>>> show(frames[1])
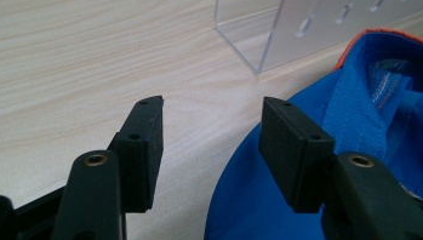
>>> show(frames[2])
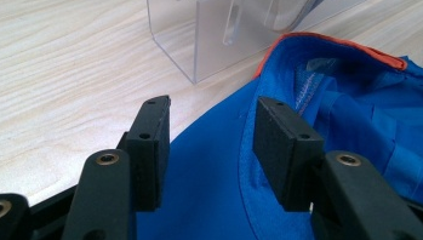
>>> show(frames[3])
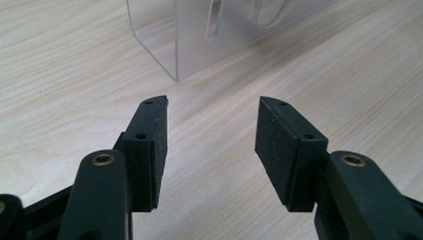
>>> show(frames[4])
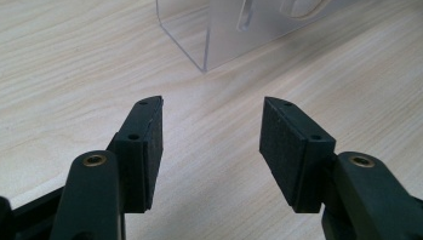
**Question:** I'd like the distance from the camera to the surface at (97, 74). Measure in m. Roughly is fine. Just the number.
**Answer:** 0.18

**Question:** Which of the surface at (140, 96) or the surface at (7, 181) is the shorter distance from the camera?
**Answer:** surface at (7, 181)

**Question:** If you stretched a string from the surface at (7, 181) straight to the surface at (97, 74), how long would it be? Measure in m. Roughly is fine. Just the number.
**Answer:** 0.08

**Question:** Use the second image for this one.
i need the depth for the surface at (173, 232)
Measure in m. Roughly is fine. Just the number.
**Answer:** 0.11

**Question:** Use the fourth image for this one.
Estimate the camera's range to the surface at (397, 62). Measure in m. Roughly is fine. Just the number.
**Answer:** 0.21

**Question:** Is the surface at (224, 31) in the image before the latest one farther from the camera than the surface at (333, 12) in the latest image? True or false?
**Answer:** false

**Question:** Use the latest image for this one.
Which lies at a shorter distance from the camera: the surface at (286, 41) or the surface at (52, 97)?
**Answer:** surface at (52, 97)

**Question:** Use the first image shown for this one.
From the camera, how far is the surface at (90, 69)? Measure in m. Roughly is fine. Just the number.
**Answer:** 0.18

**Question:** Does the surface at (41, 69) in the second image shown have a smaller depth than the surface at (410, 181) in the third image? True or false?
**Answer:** false

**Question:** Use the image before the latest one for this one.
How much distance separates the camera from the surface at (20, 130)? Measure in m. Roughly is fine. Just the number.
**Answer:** 0.15

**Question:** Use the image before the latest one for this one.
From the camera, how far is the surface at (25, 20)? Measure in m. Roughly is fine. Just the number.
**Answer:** 0.21

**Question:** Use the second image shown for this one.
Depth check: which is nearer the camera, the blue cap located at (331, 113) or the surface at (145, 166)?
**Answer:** surface at (145, 166)

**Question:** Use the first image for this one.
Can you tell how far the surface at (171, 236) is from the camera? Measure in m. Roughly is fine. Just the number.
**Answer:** 0.13

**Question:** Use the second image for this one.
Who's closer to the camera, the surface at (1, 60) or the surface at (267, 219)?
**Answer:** surface at (267, 219)

